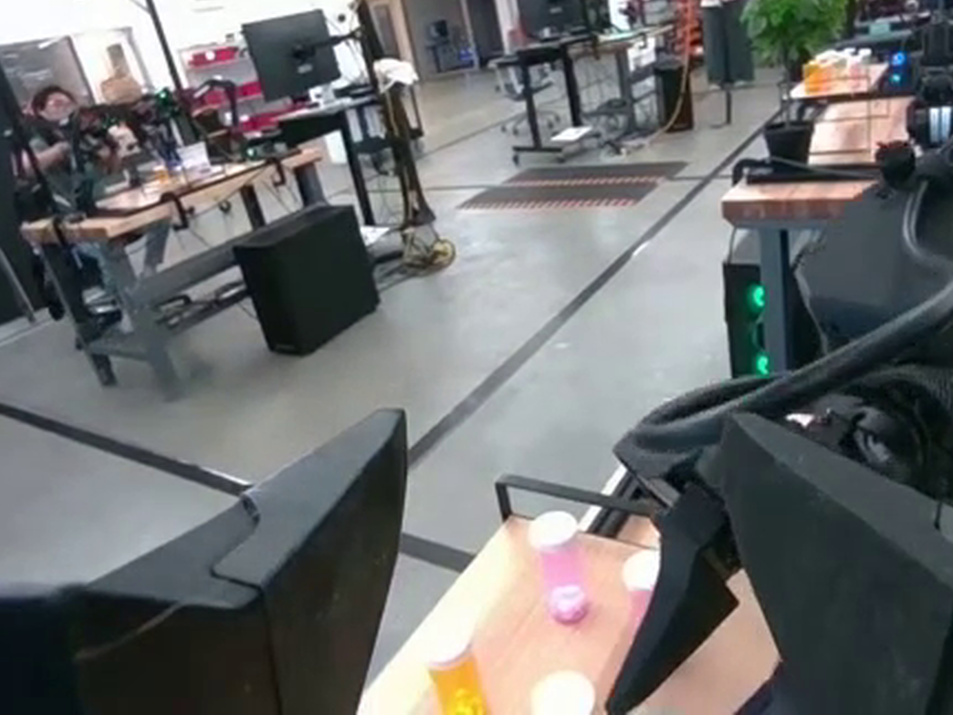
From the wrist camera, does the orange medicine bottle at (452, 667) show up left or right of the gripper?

Left.

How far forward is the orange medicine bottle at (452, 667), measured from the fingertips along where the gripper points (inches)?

6.4 inches.

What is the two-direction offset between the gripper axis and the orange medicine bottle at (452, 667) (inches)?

1.5 inches left, then 8.3 inches down.

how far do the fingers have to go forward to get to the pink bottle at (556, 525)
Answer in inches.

9.7 inches.

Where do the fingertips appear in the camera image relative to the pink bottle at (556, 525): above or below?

Above.

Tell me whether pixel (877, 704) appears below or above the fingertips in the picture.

Below.

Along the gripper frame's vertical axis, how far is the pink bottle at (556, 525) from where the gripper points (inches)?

7.6 inches down.

